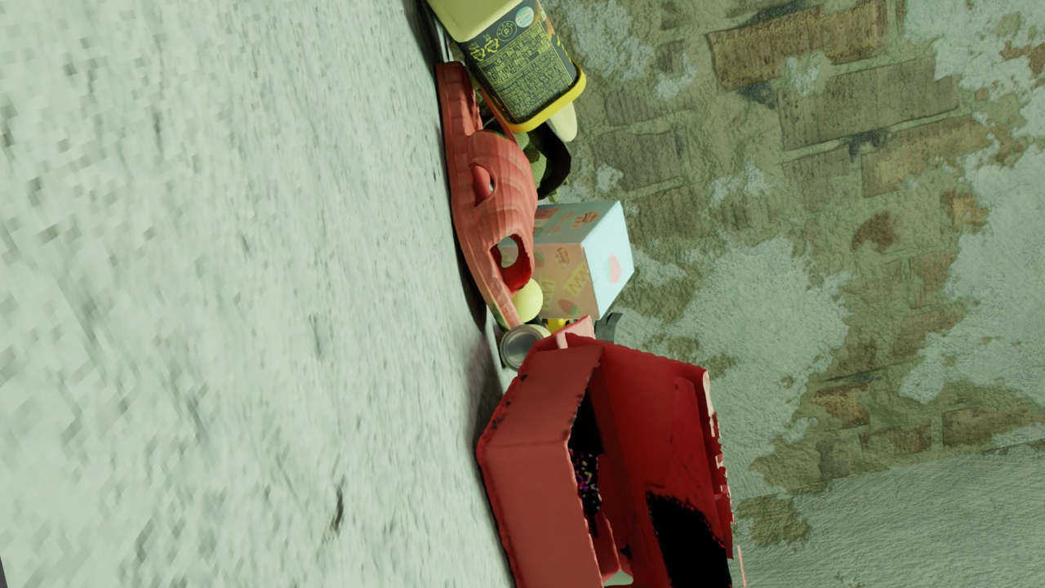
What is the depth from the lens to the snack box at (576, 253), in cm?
69.4
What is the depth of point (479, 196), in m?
0.545
